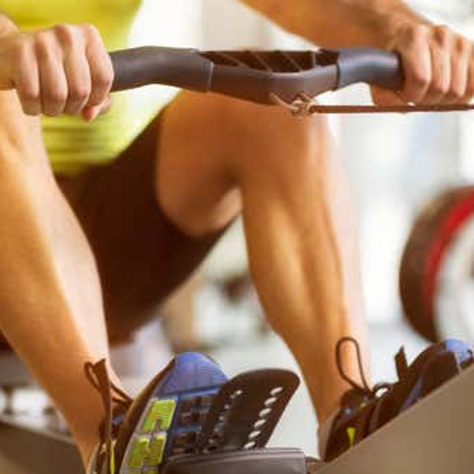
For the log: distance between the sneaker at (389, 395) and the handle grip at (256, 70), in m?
0.37 meters.
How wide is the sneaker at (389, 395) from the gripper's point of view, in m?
0.09 meters.
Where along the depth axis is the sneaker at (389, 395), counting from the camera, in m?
2.33 meters.
